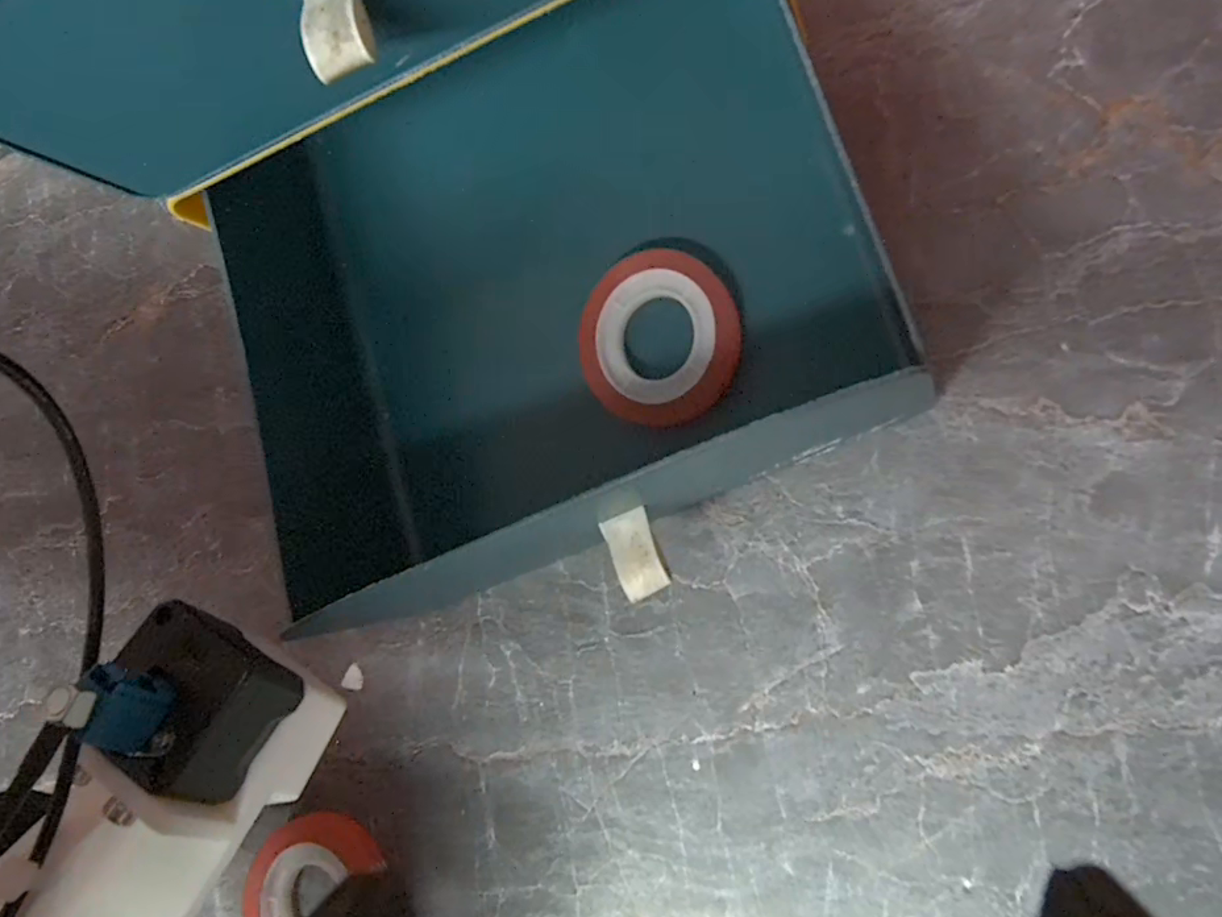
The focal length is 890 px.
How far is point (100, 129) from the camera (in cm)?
22.3
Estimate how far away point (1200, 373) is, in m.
0.24
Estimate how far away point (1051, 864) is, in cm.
23.9
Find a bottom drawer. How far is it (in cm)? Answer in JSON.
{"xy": [424, 243], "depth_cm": 31.8}
